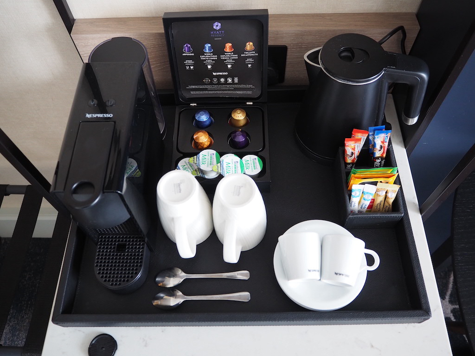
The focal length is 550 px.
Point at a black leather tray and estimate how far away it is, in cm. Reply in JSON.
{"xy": [266, 294], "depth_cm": 78.4}
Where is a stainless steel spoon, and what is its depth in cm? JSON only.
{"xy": [180, 297], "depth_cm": 77.2}
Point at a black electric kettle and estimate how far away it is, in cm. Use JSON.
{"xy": [353, 91], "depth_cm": 77.6}
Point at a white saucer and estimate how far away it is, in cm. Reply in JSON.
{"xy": [317, 288], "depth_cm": 76.5}
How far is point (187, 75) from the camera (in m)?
0.901
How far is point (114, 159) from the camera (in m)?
0.680
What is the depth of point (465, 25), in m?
0.741
